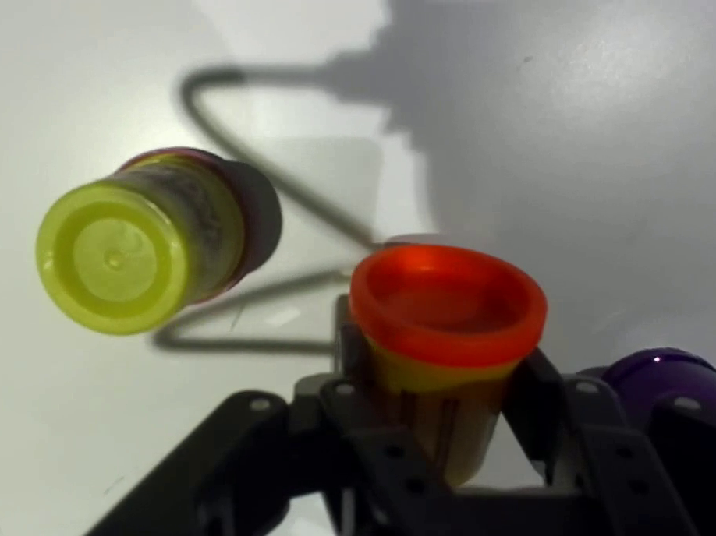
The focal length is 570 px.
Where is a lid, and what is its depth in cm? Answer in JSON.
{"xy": [448, 306], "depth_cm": 16.9}
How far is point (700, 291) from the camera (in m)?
0.190
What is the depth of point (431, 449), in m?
0.156
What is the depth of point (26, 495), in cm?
21.8
